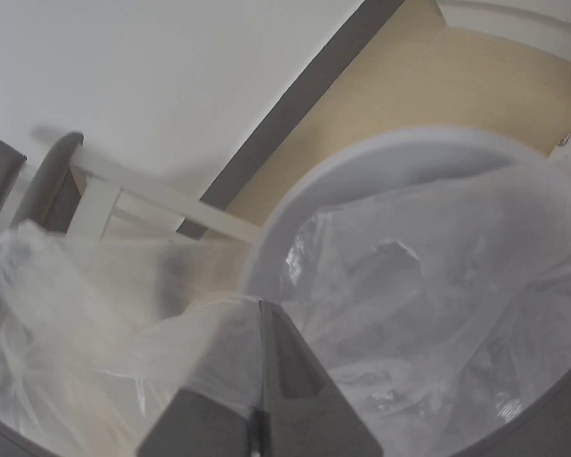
**Question:** How far away does the spot at pixel column 106, row 152 sit from the point where this was shot?
**Answer:** 50.1 cm

**Question:** Say the depth of the spot at pixel column 420, row 15.
**Answer:** 40.0 cm

**Question:** dist the spot at pixel column 433, row 20 to the spot at pixel column 420, row 15?
**Answer:** 5.8 cm

**Question:** Say whether the spot at pixel column 177, row 134 is located less than 20 cm from the camera that shot this.
**Answer:** no

**Question:** How much is the distance from the spot at pixel column 177, row 134 to the spot at pixel column 106, row 152?
**Answer:** 21.3 cm

